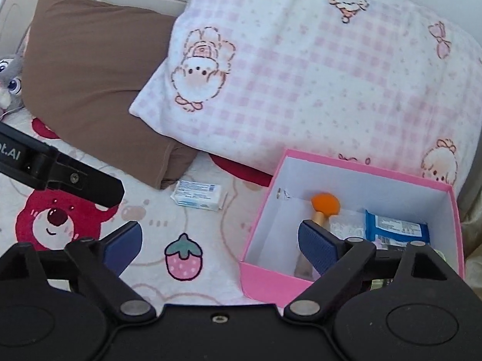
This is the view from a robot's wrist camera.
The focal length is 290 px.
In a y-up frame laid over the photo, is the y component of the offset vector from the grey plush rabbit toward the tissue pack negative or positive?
Negative.
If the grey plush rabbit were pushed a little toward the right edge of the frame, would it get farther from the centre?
No.
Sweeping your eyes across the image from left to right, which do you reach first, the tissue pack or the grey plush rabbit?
The grey plush rabbit.
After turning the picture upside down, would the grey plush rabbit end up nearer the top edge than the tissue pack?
No.
